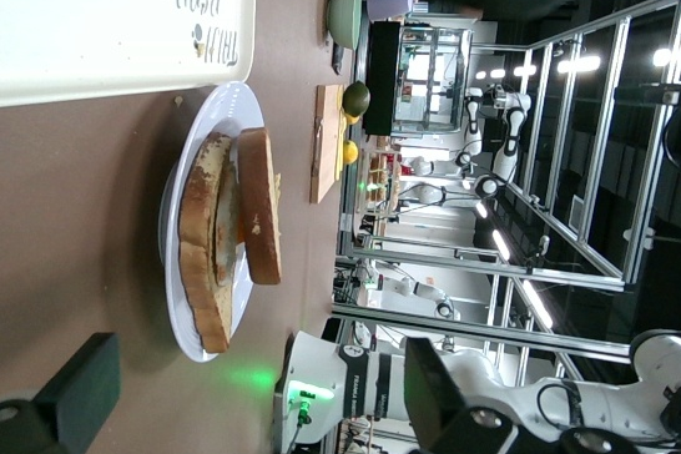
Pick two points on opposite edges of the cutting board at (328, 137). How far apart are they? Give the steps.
Physical span ≈ 24.1 cm
Opposite edges: (325, 194), (332, 85)
Span in the image = sqrt((332 - 325)^2 + (194 - 85)^2) = 109 px
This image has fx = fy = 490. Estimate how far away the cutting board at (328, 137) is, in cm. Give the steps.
Depth = focal length * physical span / span in the image = 490 * 24.1 / 109 = 108.3 cm
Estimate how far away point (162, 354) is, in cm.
36.8
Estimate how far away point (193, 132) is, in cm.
30.0
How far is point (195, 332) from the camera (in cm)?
34.6
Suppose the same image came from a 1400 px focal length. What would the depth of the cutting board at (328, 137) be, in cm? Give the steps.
Depth = focal length * physical span / span in the image = 1400 * 24.1 / 109 = 309.5 cm
